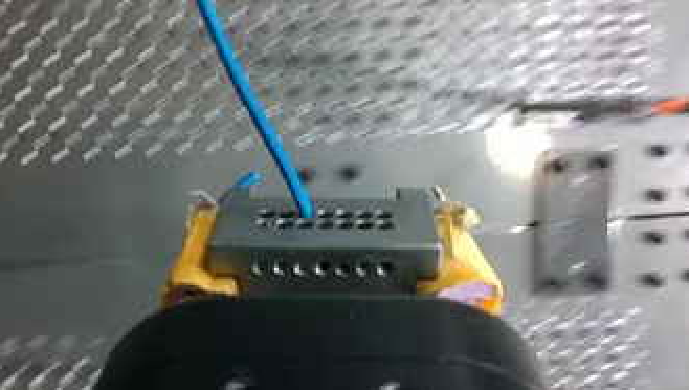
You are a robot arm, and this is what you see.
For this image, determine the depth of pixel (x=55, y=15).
The camera is 40.9cm from pixel (x=55, y=15).
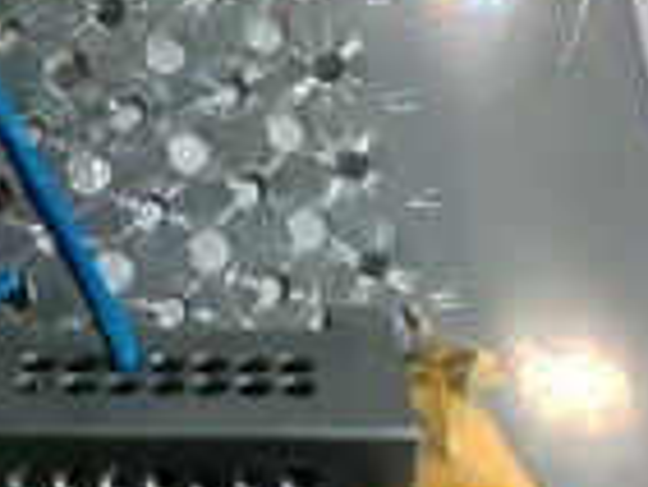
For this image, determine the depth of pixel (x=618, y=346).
The camera is 29.5cm from pixel (x=618, y=346).
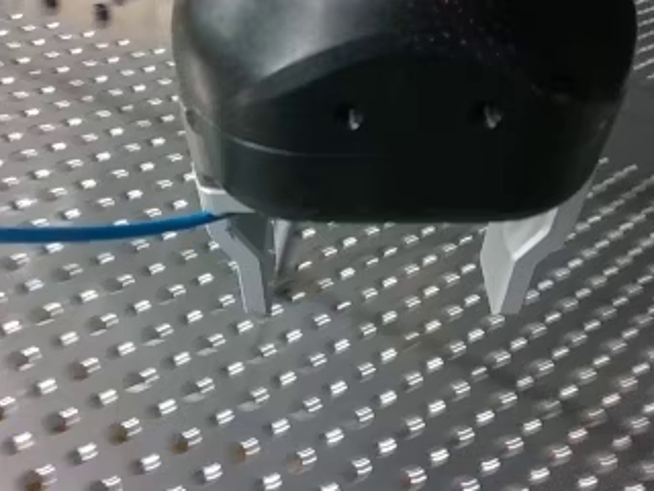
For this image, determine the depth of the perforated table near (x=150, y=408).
The camera is 21.4cm from the perforated table near (x=150, y=408).
